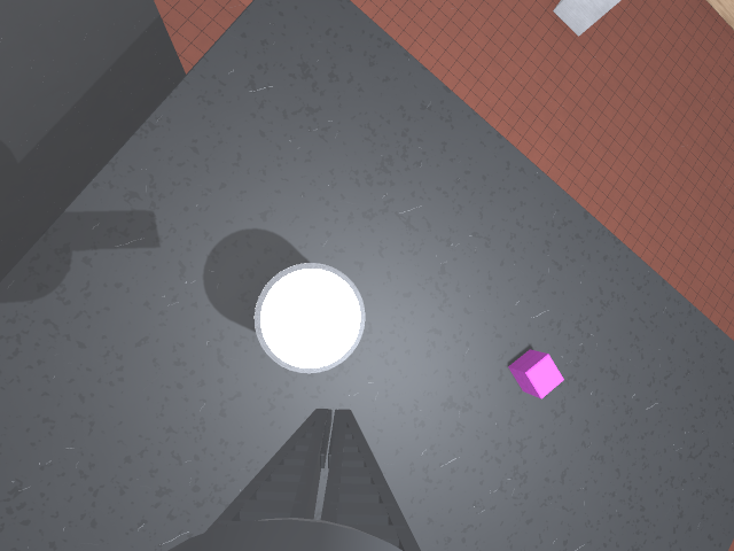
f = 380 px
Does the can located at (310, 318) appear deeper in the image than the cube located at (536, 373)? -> nope
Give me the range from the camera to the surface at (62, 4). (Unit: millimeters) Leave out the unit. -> 543
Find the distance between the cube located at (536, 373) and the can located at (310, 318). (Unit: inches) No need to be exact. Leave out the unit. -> 10
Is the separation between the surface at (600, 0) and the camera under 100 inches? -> yep
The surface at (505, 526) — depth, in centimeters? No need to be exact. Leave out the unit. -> 40
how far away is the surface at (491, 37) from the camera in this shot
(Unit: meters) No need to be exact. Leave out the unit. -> 1.34
